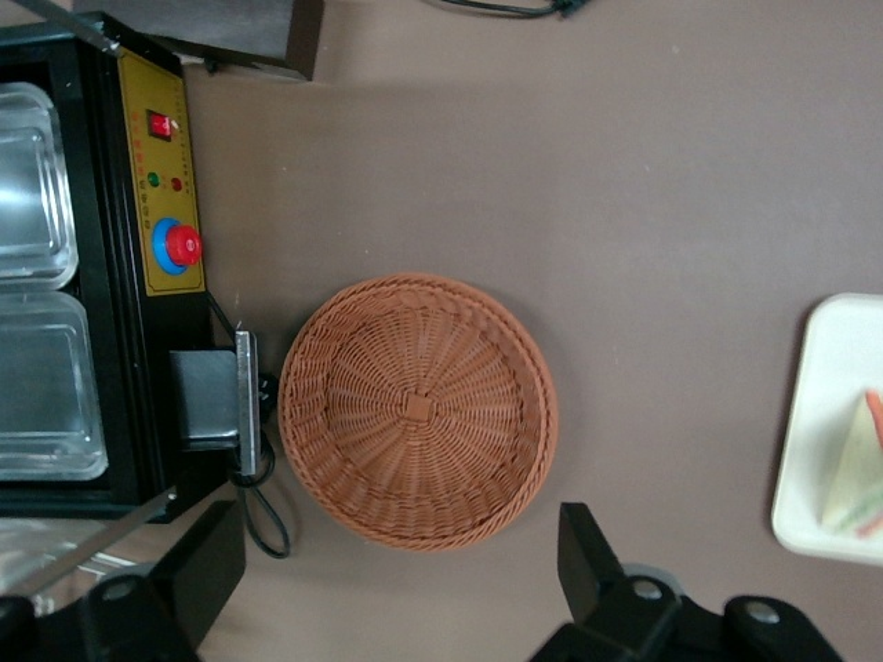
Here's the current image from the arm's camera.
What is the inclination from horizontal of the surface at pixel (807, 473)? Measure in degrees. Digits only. 0
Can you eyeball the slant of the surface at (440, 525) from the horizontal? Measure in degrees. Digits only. 55
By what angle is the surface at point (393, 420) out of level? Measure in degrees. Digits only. 2
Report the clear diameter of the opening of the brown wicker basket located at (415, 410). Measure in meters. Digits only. 0.273
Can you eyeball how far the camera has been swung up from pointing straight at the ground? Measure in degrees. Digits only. 12
